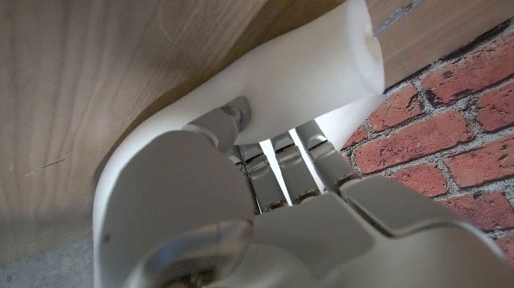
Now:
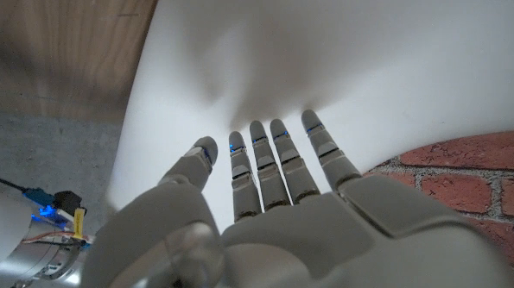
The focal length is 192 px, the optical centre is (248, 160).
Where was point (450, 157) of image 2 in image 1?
[397, 154]
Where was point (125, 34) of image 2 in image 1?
[57, 175]
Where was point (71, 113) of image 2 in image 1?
[19, 254]
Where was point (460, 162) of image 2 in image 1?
[406, 156]
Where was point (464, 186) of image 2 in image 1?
[420, 175]
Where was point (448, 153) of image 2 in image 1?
[394, 152]
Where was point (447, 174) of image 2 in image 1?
[403, 170]
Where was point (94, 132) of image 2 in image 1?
[53, 261]
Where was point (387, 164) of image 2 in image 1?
hidden
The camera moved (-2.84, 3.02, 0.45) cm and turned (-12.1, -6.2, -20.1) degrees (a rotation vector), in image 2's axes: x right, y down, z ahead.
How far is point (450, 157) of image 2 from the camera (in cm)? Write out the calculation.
Same point in image 1: (397, 154)
Lens distortion: small
With the camera's turn undone = (397, 154) rotated by (12.1, 6.2, 20.1) degrees = (432, 172)
Parallax in x = 432 − 450 = -18 px
Pixels from centre = 432 − 248 = 184 px
Depth = (focal length × move right − pixels from centre × move ahead) ÷ parallax = (192 × (-2.84) − 184 × 0.45) ÷ (-18) = (-545.28 − 82.8) ÷ (-18) = -628.08 ÷ (-18) = 34.9 cm
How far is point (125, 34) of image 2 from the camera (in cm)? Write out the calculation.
Same point in image 1: (57, 175)
Lens distortion: small, but non-square pixels can throw off triangulation
Estimated depth ≈ 19.7 cm
